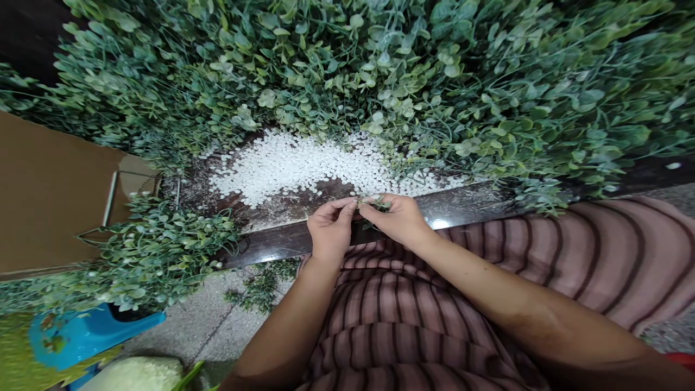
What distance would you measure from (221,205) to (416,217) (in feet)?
1.209

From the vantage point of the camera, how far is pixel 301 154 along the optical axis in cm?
32.2

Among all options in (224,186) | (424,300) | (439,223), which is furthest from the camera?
(224,186)

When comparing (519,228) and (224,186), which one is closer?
(519,228)

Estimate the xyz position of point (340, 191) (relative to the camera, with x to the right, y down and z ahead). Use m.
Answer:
(-0.002, -0.010, 0.302)

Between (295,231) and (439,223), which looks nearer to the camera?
(439,223)

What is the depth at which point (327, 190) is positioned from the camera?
0.309 m

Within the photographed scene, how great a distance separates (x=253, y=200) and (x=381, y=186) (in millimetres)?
243

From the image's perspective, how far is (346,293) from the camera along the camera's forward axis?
0.855 feet

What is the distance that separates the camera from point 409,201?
0.209 meters

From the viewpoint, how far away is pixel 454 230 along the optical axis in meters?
0.284

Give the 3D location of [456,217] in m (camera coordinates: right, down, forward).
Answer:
(0.171, 0.042, 0.255)

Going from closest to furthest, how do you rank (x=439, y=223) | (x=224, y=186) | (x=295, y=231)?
(x=439, y=223) < (x=295, y=231) < (x=224, y=186)

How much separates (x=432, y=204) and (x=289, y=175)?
0.826ft

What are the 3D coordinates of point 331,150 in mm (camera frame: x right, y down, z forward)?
(-19, -111, 312)

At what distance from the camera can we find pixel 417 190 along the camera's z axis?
275 mm

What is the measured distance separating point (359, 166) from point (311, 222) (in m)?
0.152

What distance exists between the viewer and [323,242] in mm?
221

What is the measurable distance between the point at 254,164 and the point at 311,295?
0.315 meters

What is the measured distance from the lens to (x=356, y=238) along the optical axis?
1.025 feet

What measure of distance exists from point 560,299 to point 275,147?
46.5 centimetres

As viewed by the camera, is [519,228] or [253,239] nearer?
[519,228]

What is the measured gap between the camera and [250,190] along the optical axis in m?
0.333
